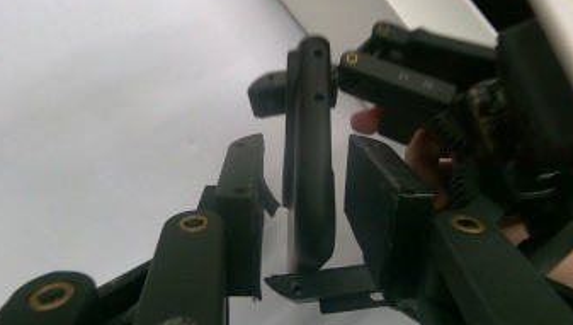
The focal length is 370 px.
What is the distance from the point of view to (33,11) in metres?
0.26

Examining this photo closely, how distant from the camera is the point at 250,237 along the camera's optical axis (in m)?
0.08

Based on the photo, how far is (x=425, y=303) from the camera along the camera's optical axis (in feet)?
0.26

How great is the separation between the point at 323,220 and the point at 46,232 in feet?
0.63

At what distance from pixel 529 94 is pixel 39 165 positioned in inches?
10.47

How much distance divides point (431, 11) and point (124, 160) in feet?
1.02

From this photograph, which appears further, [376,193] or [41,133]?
[41,133]

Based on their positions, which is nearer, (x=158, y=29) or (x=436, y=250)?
(x=436, y=250)

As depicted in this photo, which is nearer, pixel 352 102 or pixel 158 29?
pixel 158 29

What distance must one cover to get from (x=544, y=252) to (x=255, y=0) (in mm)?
318

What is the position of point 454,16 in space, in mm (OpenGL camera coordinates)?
(157, 137, -351)

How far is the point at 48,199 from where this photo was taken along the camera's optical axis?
0.751ft

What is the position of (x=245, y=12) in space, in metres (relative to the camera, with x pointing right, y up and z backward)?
(-0.039, 0.142, -0.348)

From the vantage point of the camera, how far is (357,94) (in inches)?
6.51

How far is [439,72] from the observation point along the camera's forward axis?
16.7 centimetres

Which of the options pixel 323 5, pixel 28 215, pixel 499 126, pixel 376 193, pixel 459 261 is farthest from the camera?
pixel 323 5

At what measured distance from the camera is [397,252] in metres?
0.09

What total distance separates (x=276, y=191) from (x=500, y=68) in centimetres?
19.3

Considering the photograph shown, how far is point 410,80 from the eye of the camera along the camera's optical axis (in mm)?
154

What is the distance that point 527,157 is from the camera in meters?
0.14

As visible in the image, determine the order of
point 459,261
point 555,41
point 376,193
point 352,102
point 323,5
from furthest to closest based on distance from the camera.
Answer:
point 352,102 > point 323,5 > point 555,41 > point 376,193 > point 459,261

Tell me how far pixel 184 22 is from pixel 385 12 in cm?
16.8

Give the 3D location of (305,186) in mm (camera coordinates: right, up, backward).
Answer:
(6, -8, -127)
